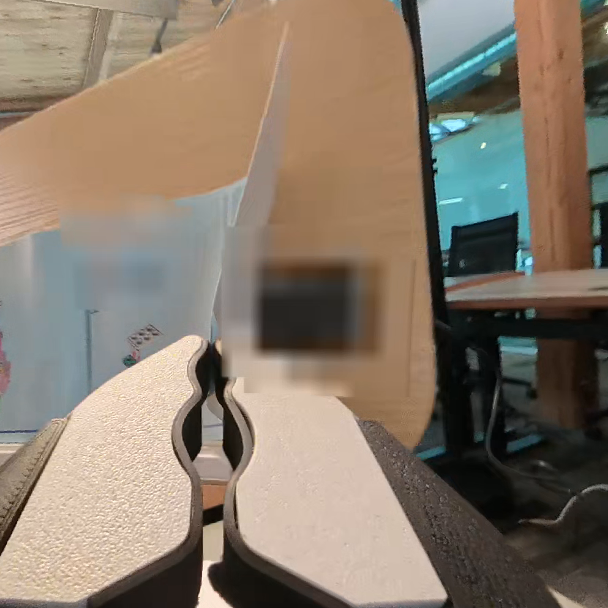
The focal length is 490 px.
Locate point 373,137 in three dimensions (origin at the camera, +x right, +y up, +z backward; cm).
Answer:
(2.6, 7.0, -23.6)

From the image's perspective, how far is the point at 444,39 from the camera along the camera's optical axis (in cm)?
452.8

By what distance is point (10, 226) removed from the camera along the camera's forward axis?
31.2 cm

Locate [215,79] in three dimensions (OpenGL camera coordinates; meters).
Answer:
(-0.050, 0.114, -0.271)

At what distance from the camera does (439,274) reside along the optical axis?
1858mm

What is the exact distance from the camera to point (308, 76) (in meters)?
0.252

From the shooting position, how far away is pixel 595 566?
1476mm

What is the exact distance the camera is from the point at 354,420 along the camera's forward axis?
9.7 centimetres

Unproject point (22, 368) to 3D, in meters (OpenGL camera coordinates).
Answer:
(-0.174, -0.040, -0.274)

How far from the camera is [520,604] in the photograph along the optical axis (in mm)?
65

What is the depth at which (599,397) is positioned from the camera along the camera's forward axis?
109.04 inches

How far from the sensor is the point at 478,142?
16.306 ft
